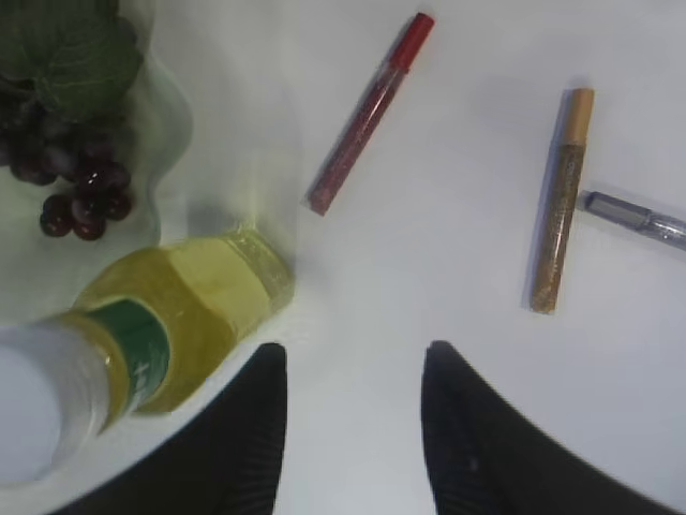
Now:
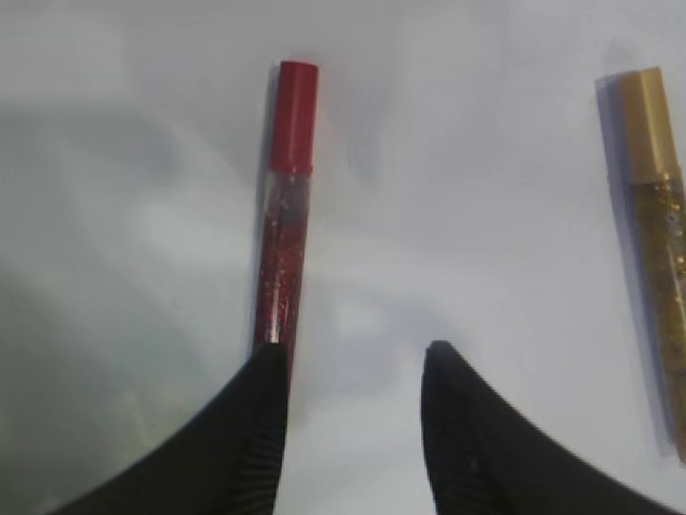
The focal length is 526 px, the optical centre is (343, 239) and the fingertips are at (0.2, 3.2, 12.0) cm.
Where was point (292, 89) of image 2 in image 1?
[417, 27]
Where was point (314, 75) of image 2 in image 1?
[431, 25]
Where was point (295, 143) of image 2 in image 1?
[406, 54]
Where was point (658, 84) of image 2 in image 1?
[591, 98]
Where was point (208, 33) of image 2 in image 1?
out of view
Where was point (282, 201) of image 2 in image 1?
[387, 79]
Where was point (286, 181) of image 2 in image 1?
[394, 70]
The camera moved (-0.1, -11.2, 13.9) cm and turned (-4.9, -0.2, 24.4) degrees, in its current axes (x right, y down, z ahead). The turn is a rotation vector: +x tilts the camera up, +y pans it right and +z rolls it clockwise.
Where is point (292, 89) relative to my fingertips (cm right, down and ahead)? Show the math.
Match in image 1: (417, 27)
Lens distortion: small
Corrected for the turn = (417, 27) rotated by (4.9, 0.2, -24.4) degrees = (314, -39)
Disparity in y = -39 − 89 = -128 px
Pixels from centre = -39 − 239 = -278 px
Depth = (focal length × move down − pixels from centre × move ahead) / disparity = (526 × (-11.2) − (-278) × 13.9) / (-128) = (-5891.2 − (-3864.2)) / (-128) = -2027 / (-128) = 15.8 cm
Right of the camera = (x − centre x) × depth / focal length = (292 − 343) × 15.8 / 526 = -1.5 cm
Down from the camera = (y − centre y) × depth / focal length = (89 − 239) × 15.8 / 526 = -4.5 cm
Offset = (right, down, depth) − fingertips = (-1.5, -4.5, 15.8) − (0.2, 3.2, 12.0) = (-1.7, -7.7, 3.8) cm
If I closed now, would that point be between the fingertips? no
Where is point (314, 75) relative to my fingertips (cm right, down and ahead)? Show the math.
Match in image 1: (431, 25)
Lens distortion: small
Corrected for the turn = (431, 25) rotated by (4.9, 0.2, -24.4) degrees = (326, -47)
Disparity in y = -47 − 75 = -122 px
Pixels from centre = -47 − 239 = -286 px
Depth = (focal length × move down − pixels from centre × move ahead) / disparity = (526 × (-11.2) − (-286) × 13.9) / (-122) = (-5891.2 − (-3975.4)) / (-122) = -1915.8 / (-122) = 15.7 cm
Right of the camera = (x − centre x) × depth / focal length = (314 − 343) × 15.7 / 526 = -0.9 cm
Down from the camera = (y − centre y) × depth / focal length = (75 − 239) × 15.7 / 526 = -4.9 cm
Offset = (right, down, depth) − fingertips = (-0.9, -4.9, 15.7) − (0.2, 3.2, 12.0) = (-1.1, -8.1, 3.7) cm
If I closed now, would that point be between the fingertips? no
